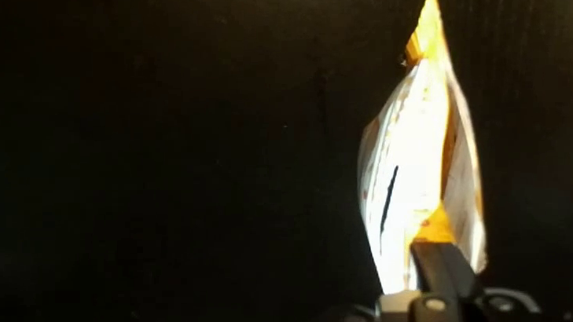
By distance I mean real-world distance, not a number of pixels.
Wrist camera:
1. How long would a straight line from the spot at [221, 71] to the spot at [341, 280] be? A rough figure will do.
approx. 15 centimeters
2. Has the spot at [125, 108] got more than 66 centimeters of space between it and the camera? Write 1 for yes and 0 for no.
0
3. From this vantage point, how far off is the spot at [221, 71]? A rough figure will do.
approx. 35 centimeters
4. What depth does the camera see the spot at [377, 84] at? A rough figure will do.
approx. 34 centimeters
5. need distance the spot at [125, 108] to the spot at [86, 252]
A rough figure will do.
approx. 9 centimeters
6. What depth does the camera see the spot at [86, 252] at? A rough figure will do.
approx. 37 centimeters
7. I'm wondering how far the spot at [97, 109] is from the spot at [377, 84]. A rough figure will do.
approx. 17 centimeters
